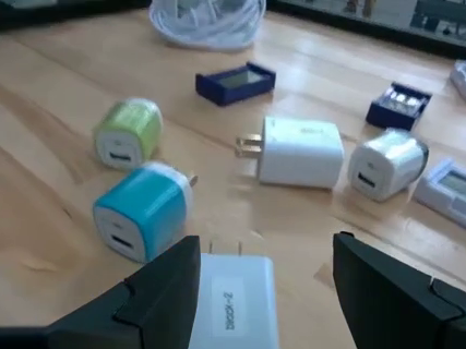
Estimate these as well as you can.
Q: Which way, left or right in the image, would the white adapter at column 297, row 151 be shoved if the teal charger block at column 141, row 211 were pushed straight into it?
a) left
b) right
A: b)
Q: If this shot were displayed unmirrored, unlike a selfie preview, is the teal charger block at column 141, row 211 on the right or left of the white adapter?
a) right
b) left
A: b)
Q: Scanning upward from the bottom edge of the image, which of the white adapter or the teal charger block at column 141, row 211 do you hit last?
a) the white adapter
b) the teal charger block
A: a)
